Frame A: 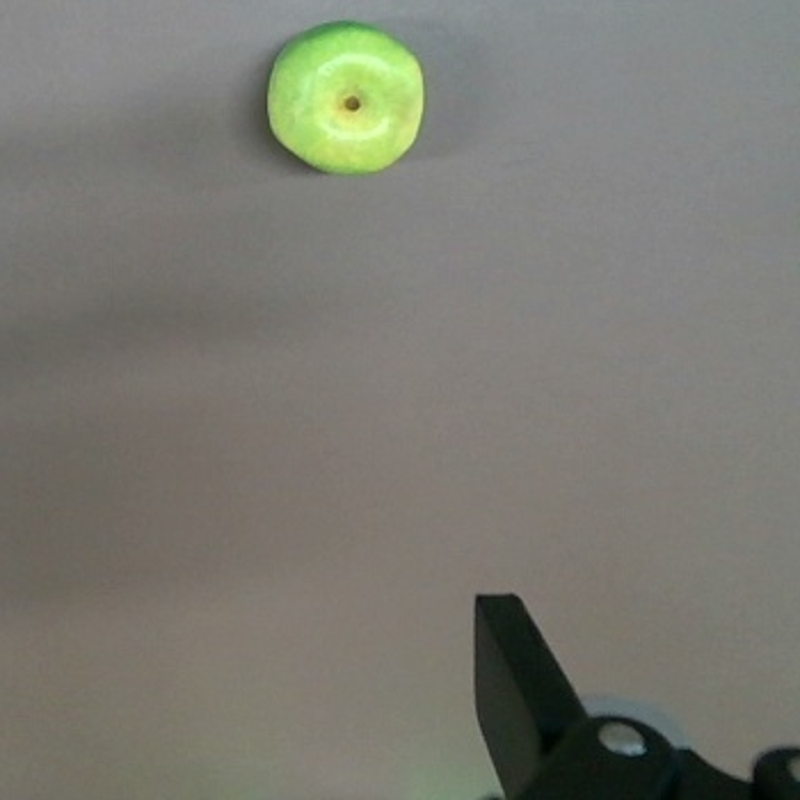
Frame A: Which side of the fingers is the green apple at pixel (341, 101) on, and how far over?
4.7 centimeters to the right
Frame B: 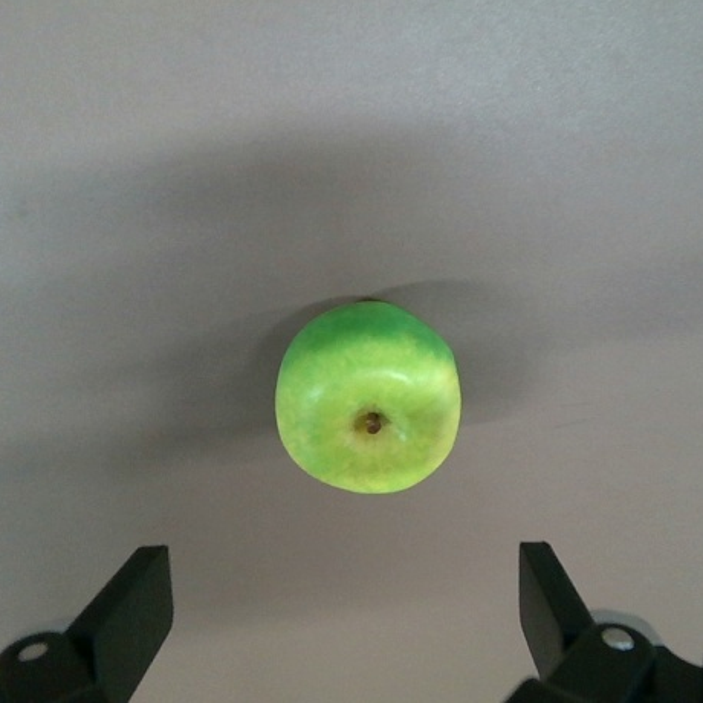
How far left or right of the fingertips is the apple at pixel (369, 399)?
0.6 centimeters to the right
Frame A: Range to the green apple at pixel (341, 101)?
43.3 centimeters
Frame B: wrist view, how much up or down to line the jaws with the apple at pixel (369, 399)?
2.7 centimeters up
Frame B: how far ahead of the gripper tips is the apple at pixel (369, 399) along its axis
7.4 centimeters
